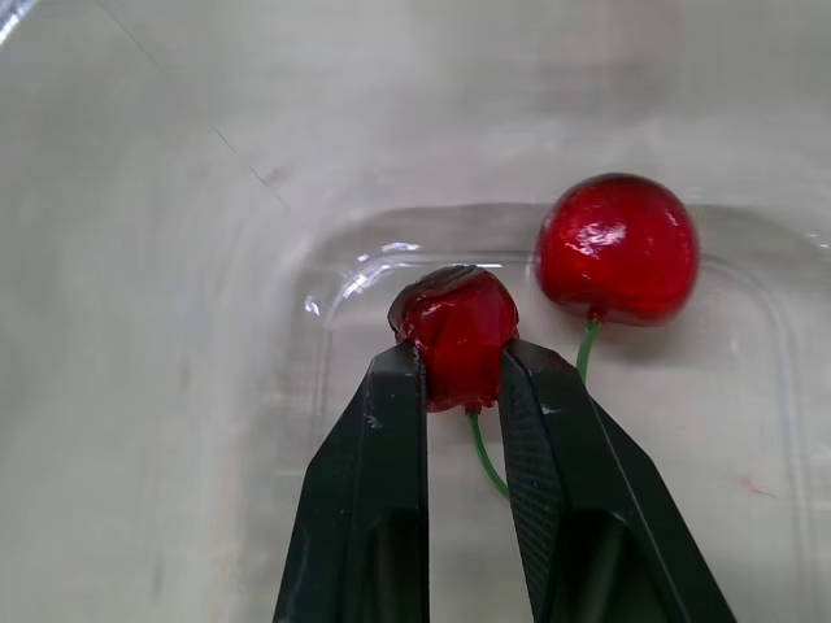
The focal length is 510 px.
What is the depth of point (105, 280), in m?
0.130
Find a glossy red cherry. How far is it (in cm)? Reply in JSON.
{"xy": [457, 314], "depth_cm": 9.2}
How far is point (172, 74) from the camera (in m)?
0.140
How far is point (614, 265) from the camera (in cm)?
9.5
